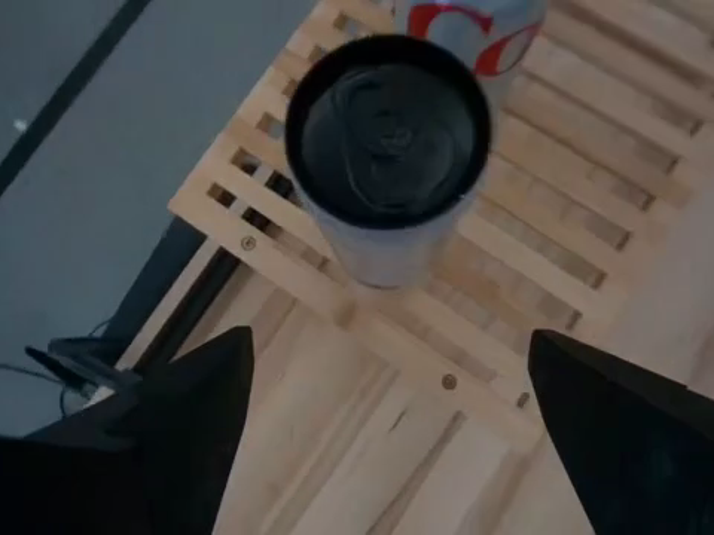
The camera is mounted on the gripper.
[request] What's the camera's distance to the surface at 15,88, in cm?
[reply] About 145.8 cm.
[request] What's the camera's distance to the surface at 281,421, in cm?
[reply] About 43.1 cm.
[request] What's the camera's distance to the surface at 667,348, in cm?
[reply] About 41.6 cm.
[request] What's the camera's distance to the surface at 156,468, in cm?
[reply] About 6.2 cm.
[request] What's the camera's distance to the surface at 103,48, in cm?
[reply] About 146.0 cm.
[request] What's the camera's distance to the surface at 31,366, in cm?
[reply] About 132.3 cm.
